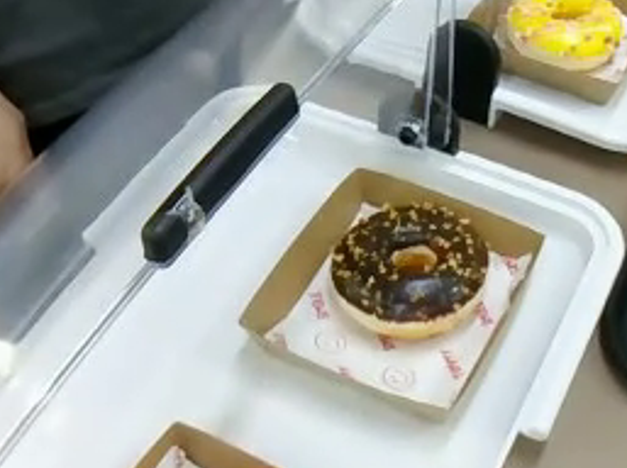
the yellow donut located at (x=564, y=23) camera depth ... 67.6 centimeters
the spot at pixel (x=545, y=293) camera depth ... 51.9 centimeters
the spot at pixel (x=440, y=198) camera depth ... 55.1 centimeters
